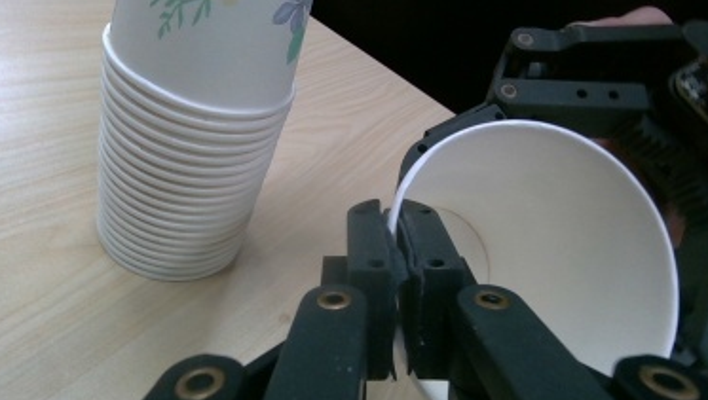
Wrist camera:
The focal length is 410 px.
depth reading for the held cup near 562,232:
14cm.
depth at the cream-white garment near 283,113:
No cream-white garment visible.
